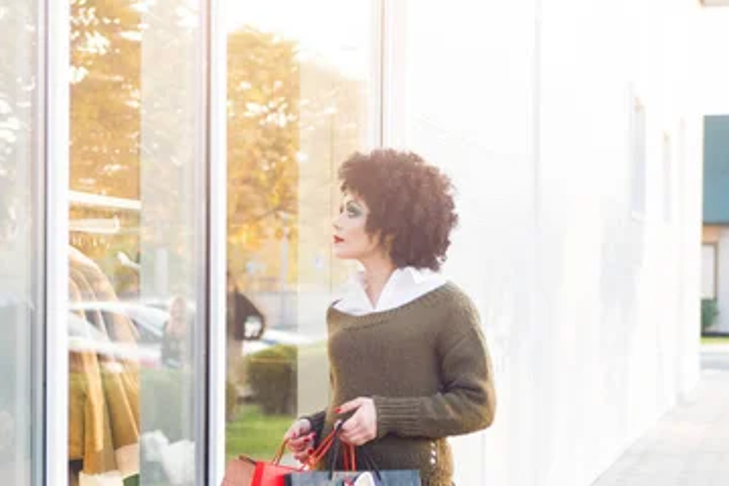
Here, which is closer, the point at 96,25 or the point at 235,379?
the point at 96,25

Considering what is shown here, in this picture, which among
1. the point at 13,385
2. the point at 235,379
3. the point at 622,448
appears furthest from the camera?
the point at 622,448

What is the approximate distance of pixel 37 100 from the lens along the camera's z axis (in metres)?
3.33

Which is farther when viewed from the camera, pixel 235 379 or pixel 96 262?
pixel 235 379

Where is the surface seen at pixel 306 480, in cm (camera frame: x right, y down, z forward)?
(-12, 48, 325)

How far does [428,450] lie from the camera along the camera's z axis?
3616mm

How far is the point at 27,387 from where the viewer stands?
3257 mm

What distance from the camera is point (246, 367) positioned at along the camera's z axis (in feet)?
15.4

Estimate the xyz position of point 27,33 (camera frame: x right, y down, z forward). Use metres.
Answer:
(-0.69, -0.43, 3.29)

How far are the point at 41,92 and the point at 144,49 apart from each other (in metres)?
0.62

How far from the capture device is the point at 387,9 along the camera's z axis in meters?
6.28

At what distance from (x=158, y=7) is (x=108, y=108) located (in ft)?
1.45

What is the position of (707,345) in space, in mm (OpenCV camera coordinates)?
(8058, 2407, 37972)

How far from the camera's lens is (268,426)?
492cm

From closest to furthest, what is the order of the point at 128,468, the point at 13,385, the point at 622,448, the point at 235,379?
the point at 13,385 < the point at 128,468 < the point at 235,379 < the point at 622,448

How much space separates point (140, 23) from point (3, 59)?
0.76 metres

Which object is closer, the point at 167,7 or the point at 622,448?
the point at 167,7

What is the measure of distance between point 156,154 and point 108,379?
24.1 inches

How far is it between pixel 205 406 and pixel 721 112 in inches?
1595

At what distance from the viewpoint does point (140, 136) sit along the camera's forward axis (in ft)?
12.8

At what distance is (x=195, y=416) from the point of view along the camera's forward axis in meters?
4.27

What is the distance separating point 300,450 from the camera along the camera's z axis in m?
3.61

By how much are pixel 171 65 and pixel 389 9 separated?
2.31 m
